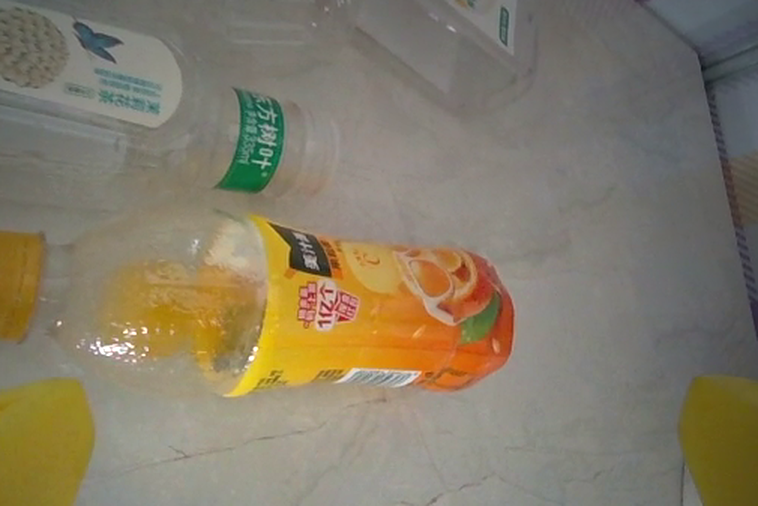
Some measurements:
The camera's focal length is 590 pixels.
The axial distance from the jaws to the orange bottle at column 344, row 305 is 10 centimeters.
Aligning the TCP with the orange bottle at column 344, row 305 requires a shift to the left.
